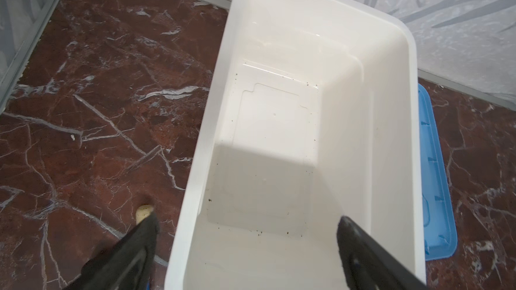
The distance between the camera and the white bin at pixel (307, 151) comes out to 371 mm.
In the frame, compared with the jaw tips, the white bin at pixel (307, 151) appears higher.
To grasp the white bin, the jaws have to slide right.
